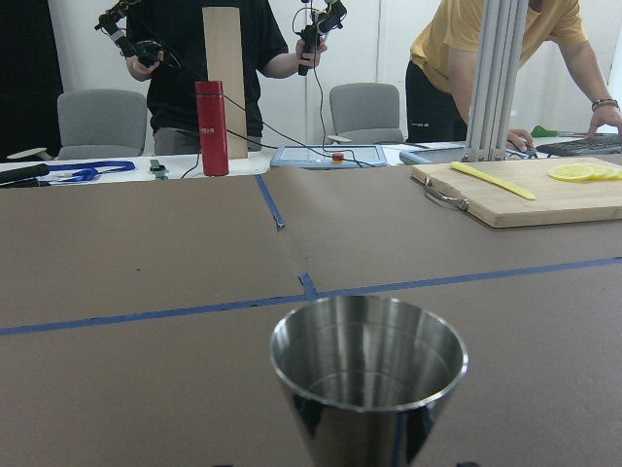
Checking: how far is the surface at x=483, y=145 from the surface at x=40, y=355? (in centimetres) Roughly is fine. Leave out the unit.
70
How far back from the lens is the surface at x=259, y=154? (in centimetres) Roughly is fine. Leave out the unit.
138
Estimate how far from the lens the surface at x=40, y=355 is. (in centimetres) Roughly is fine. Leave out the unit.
30
